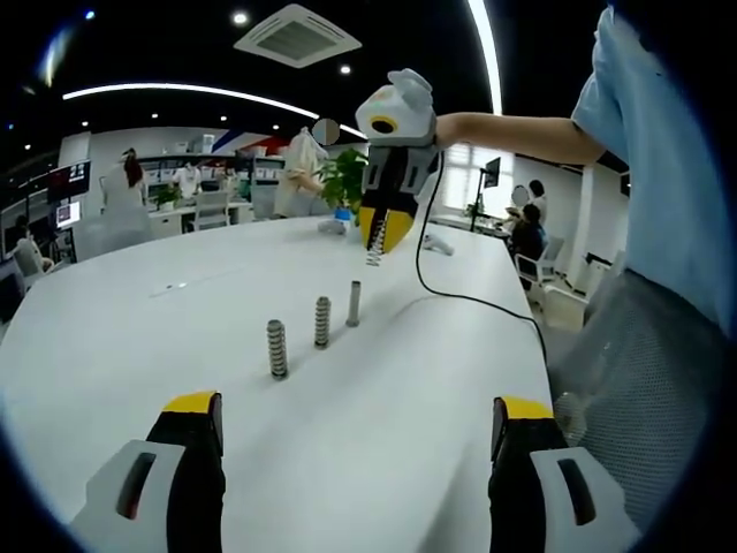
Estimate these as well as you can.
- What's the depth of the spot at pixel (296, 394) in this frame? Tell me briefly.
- 0.190 m from the camera.
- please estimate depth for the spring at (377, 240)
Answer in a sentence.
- That's 0.261 m.
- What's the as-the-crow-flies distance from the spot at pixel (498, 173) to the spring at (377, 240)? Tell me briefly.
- Just about 2.714 m.
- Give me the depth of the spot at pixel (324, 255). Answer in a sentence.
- Its depth is about 0.629 m.
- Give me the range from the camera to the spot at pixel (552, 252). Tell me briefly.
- 2.014 m, roughly.
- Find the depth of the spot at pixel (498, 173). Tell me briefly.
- Around 2.188 m.
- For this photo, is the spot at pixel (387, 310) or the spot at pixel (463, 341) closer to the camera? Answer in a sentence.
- The spot at pixel (463, 341) is nearer.
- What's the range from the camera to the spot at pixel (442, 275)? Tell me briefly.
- Maybe 0.556 m.
